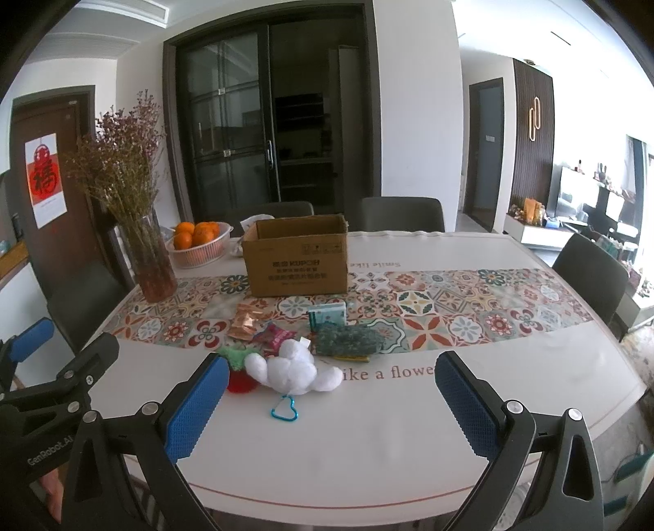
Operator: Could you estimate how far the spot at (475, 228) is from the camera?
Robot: 9.9 ft
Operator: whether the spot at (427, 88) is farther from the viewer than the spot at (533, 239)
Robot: Nope
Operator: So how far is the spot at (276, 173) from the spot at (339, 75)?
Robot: 3.0 ft
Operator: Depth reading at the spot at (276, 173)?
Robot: 5.6 ft
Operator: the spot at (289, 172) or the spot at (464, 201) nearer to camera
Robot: The spot at (289, 172)
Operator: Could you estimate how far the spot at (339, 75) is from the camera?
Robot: 4.6 ft
